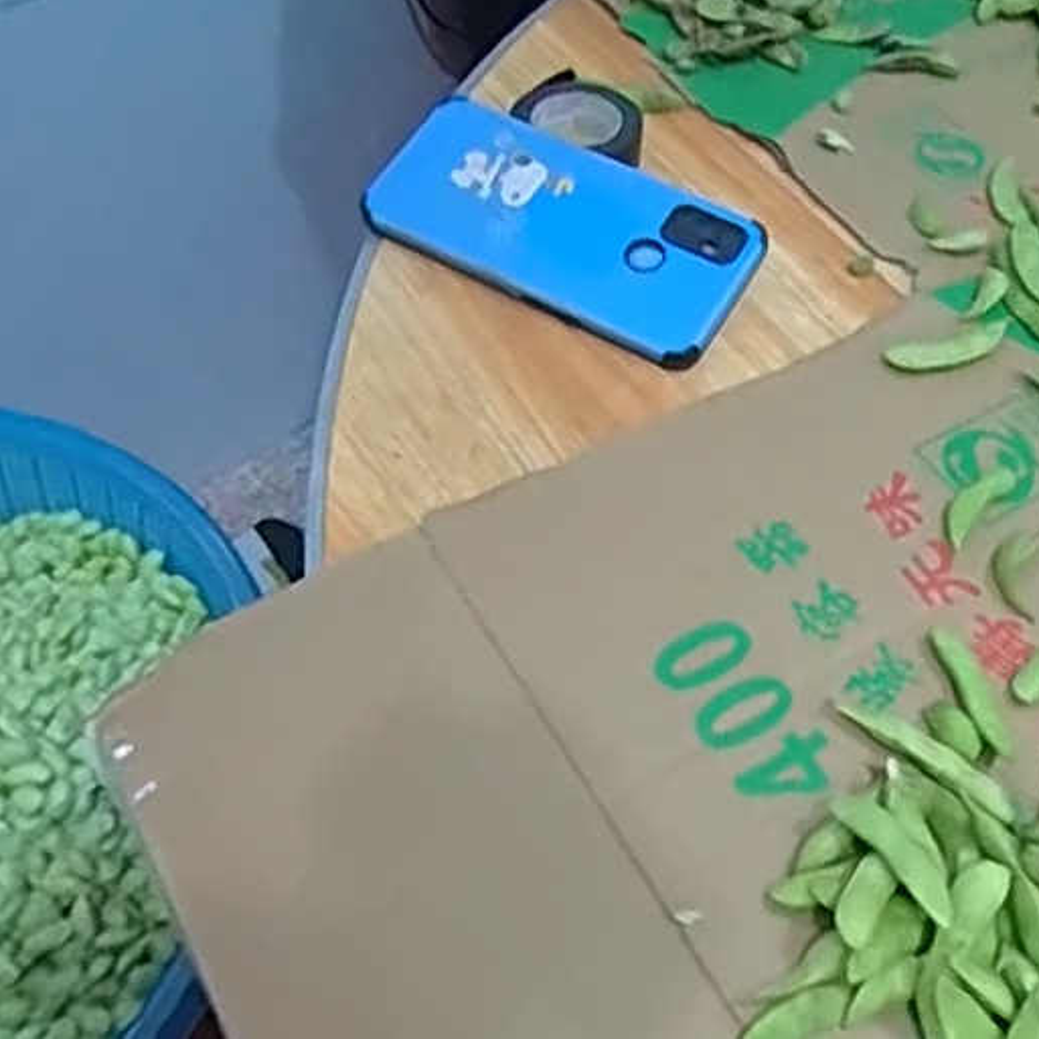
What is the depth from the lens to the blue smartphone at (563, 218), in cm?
51.4
